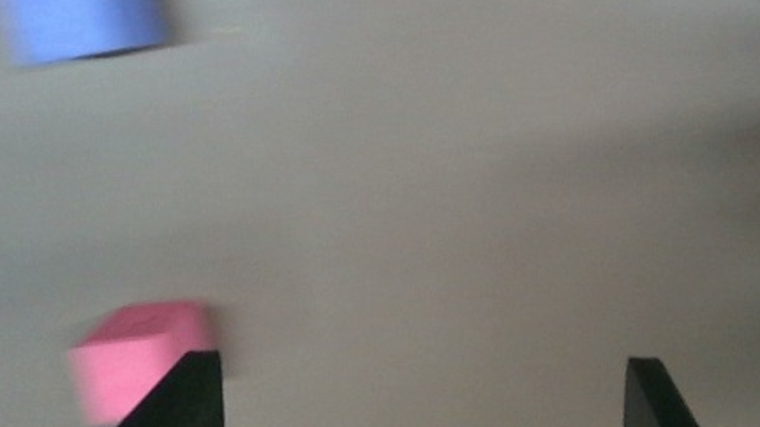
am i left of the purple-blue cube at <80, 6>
no
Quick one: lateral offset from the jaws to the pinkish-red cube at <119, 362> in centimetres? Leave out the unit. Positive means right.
-22.9
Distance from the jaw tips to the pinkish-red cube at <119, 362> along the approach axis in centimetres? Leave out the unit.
29.0
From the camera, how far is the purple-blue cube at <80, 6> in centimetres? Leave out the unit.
41.6
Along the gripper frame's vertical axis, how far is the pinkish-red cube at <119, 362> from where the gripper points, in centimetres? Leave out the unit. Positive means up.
-11.8
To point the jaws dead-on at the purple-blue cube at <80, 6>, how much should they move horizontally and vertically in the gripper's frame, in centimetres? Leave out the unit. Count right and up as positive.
(-22.8, 11.9)
